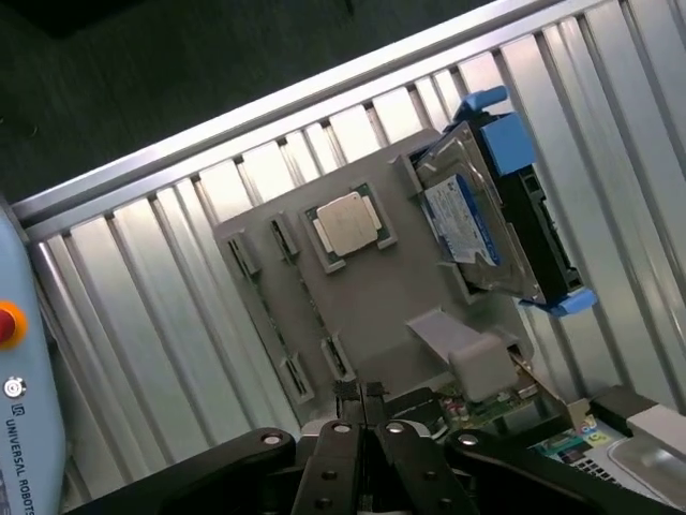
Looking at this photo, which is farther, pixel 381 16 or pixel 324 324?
pixel 381 16

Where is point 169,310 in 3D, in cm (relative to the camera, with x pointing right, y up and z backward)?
(-14.8, -4.1, -36.1)

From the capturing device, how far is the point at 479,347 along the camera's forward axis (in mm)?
223

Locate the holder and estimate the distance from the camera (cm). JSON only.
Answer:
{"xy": [375, 291], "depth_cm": 35.6}

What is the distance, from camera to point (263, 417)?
36.7 centimetres

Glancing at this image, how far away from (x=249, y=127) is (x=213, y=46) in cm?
100.8

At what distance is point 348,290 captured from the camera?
35.5 centimetres

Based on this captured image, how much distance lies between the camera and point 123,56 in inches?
46.60

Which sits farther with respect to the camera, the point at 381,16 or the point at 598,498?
the point at 381,16

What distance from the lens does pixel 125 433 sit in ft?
1.192

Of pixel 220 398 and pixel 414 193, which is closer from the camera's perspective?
pixel 414 193

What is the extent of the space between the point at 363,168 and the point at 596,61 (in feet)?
0.747

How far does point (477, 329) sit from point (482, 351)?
0.146 m

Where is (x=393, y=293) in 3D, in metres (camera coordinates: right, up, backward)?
(0.044, -0.026, -0.357)

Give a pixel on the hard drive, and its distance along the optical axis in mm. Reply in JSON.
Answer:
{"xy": [473, 220], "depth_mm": 252}

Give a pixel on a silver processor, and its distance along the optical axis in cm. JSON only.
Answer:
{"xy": [348, 222], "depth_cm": 34.0}

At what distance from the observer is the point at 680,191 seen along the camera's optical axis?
0.371m

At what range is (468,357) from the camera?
8.75 inches

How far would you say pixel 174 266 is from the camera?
0.360 metres

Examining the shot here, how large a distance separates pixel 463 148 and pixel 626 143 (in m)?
0.242
